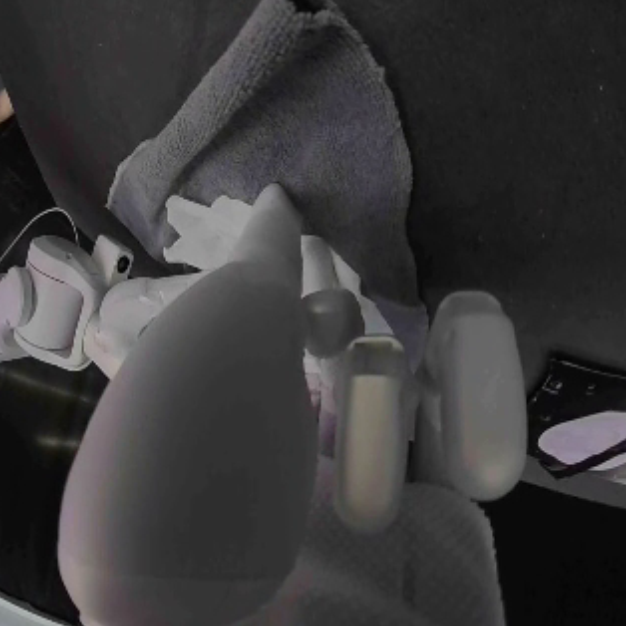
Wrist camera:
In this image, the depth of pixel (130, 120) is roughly 11.9cm.
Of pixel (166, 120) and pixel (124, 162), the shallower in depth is pixel (166, 120).
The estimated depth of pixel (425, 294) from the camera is 12.5cm.
